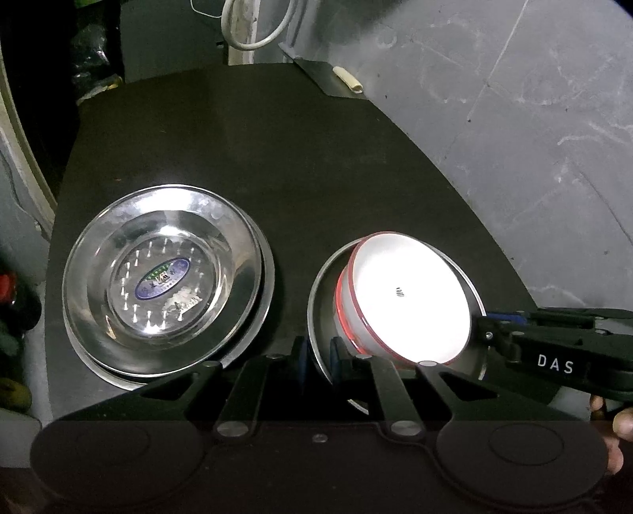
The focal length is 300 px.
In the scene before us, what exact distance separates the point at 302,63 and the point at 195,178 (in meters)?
0.387

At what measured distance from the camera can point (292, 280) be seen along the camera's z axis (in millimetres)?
236

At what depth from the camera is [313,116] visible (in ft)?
1.252

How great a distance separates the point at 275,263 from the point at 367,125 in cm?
28.3

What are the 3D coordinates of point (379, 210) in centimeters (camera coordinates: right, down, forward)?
(6.0, -6.1, 30.0)

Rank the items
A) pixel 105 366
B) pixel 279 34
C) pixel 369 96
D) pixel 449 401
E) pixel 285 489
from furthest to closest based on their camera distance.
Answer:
pixel 279 34 > pixel 369 96 > pixel 105 366 > pixel 449 401 > pixel 285 489

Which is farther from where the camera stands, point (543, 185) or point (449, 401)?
point (543, 185)

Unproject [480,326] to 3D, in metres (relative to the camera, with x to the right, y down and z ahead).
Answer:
(0.104, 0.037, 0.172)

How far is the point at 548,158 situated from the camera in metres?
0.228

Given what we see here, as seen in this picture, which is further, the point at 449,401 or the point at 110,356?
the point at 110,356

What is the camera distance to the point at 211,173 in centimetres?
28.3

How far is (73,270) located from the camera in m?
0.166

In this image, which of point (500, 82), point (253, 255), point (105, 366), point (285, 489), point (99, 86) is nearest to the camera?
point (285, 489)

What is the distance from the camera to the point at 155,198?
0.217 meters

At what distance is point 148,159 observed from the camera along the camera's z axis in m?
0.280

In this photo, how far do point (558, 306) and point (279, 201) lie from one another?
333mm

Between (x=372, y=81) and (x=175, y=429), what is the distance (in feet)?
1.767

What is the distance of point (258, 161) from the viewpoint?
1.004 ft

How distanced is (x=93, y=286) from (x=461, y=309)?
265 millimetres

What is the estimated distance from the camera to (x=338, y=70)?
47.1cm

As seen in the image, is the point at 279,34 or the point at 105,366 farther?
the point at 279,34

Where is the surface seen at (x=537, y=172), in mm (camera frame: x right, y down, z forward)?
(236, -106, 246)

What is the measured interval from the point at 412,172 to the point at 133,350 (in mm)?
357
